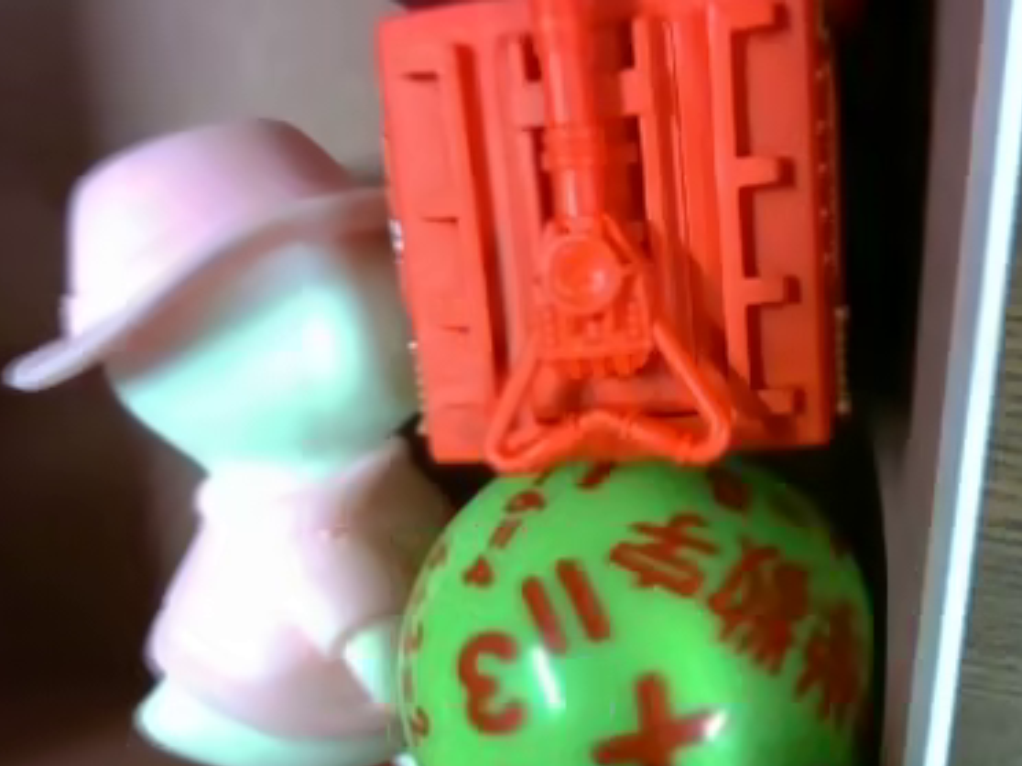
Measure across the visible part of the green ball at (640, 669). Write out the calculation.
Physical size: about 5.8 cm
Edges: (399, 661), (868, 678)
Size in the image = sqrt((868 - 399)^2 + (678 - 661)^2) = 469 px
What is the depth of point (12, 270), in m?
0.176
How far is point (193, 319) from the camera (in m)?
0.120
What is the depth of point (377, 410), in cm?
12.9
